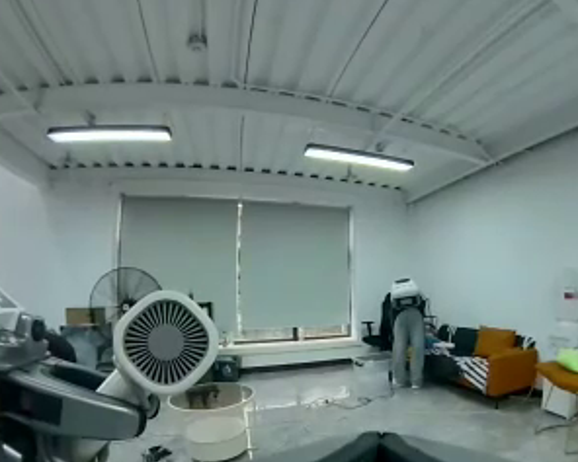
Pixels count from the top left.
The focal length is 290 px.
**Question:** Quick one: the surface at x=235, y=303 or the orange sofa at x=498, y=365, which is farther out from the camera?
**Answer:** surface at x=235, y=303

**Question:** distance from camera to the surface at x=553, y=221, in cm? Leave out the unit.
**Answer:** 209.4

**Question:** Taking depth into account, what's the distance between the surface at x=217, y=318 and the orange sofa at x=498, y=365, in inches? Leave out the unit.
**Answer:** 142.4

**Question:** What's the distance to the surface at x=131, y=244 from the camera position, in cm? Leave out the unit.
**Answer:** 424.6

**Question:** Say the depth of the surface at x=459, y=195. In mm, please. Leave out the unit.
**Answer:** 3522

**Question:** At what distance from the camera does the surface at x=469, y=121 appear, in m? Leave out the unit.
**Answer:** 2.541

